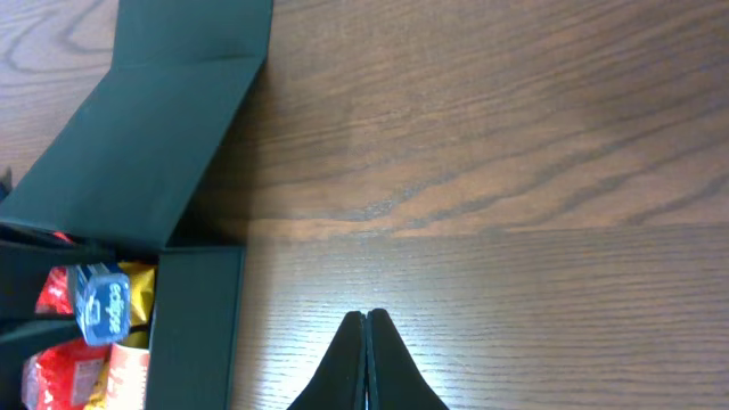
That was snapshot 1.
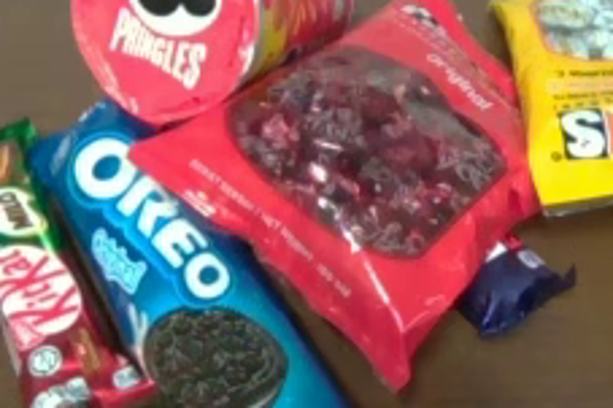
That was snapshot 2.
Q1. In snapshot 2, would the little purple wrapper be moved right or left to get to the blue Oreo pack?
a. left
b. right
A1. a.

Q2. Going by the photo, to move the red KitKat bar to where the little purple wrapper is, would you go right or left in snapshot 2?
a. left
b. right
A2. b.

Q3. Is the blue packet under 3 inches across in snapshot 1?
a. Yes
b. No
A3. a.

